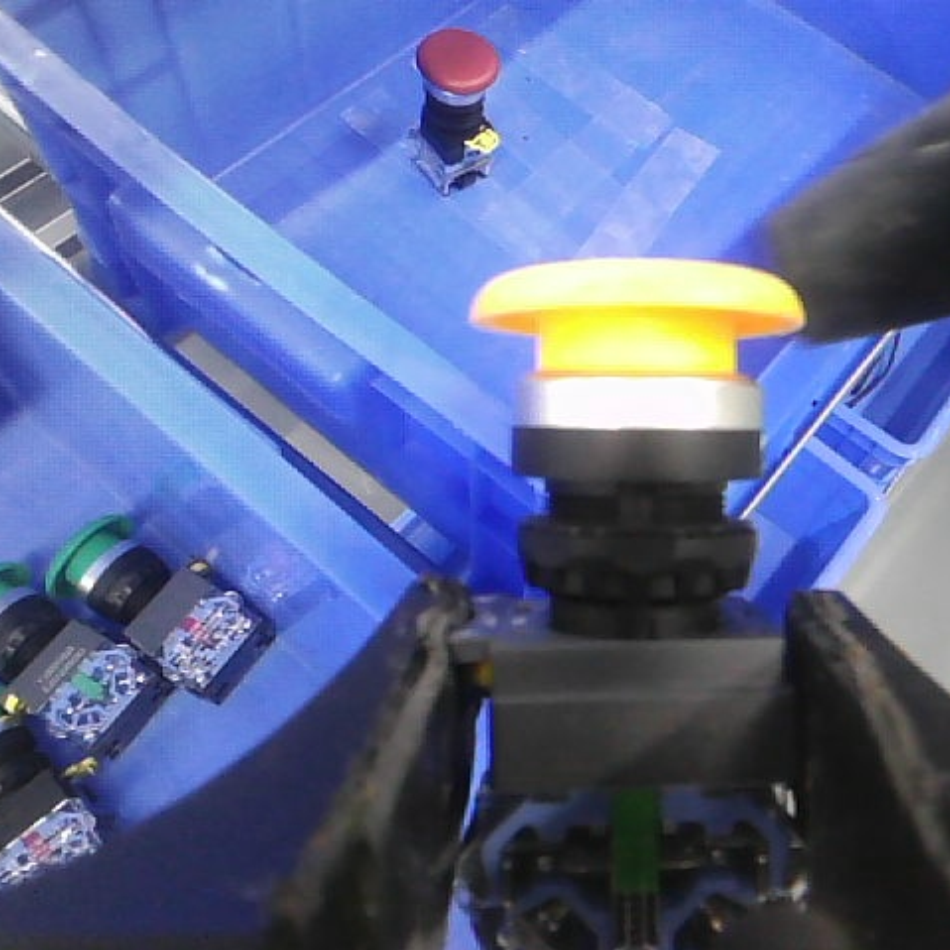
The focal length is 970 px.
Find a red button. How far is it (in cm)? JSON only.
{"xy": [459, 60], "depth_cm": 46.3}
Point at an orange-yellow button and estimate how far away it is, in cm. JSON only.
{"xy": [605, 316], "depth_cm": 11.0}
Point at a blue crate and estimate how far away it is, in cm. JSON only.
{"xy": [119, 411], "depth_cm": 28.5}
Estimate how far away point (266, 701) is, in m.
0.380
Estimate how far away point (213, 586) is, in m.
0.368
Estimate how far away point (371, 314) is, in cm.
28.8
